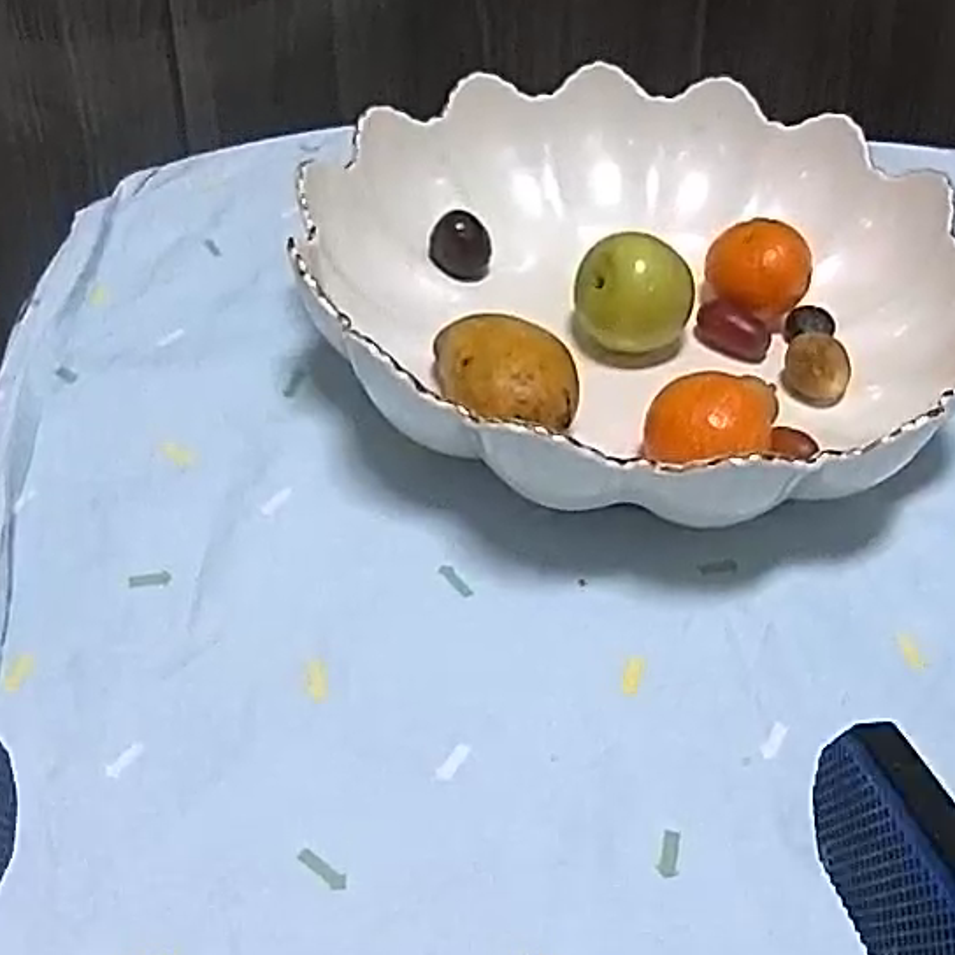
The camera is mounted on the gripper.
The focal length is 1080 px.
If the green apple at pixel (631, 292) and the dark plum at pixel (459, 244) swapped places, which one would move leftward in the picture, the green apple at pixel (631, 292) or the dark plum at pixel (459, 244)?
the green apple

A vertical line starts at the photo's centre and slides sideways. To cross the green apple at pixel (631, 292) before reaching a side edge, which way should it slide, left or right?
right

